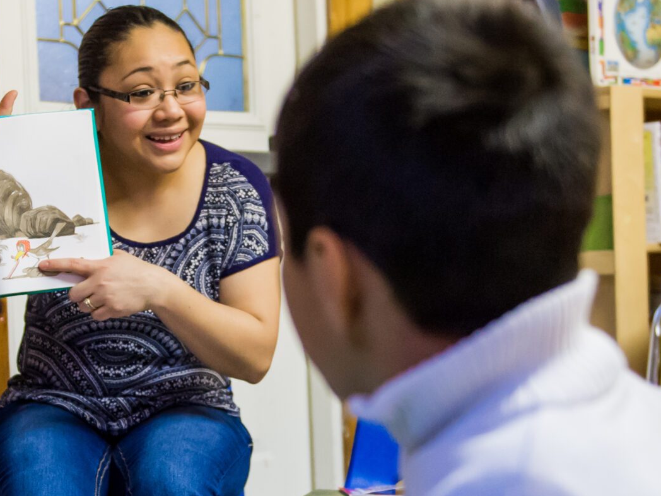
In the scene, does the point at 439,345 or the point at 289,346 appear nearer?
the point at 439,345

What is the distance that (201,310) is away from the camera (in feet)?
5.67

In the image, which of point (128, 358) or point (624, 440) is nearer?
point (624, 440)

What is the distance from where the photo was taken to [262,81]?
278 cm

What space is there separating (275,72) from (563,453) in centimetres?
234

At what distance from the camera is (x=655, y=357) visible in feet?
9.11

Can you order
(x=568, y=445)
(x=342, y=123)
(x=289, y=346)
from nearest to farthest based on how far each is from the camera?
1. (x=568, y=445)
2. (x=342, y=123)
3. (x=289, y=346)

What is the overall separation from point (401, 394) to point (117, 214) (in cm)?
139

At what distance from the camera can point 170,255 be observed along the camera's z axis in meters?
1.86

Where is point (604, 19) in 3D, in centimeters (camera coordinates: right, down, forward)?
(59, -49, 292)

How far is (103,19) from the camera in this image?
1.91 m

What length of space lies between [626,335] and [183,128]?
1.31 m

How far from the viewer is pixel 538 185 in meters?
0.60

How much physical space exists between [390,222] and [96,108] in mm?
1375

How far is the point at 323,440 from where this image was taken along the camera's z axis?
2.77 metres

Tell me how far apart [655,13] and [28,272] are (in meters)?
1.82

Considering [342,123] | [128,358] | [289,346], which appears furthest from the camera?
[289,346]

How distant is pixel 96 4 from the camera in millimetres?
2556

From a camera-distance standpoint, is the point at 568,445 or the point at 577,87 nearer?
the point at 568,445

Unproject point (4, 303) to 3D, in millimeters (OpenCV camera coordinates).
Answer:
(-586, 99, 2275)

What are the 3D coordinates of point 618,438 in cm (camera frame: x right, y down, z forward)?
(12, 8, 53)

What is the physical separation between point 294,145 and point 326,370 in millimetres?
114

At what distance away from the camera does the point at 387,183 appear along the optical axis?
591 millimetres
